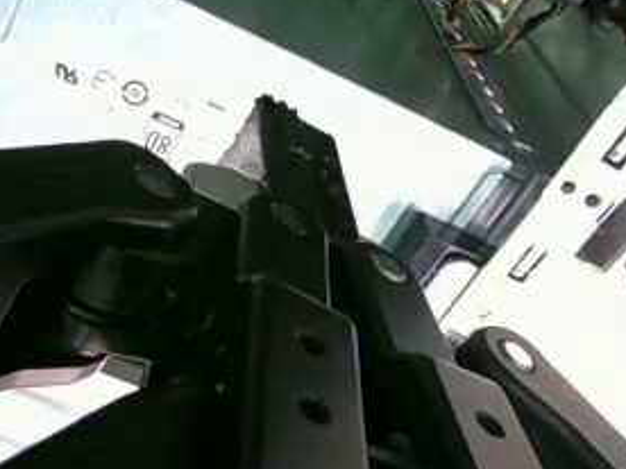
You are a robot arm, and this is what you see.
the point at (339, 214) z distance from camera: 6 in
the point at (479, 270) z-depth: 9 in
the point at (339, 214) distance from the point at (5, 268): 2 in
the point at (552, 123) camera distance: 10 in
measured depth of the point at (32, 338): 4 in
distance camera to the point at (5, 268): 4 in
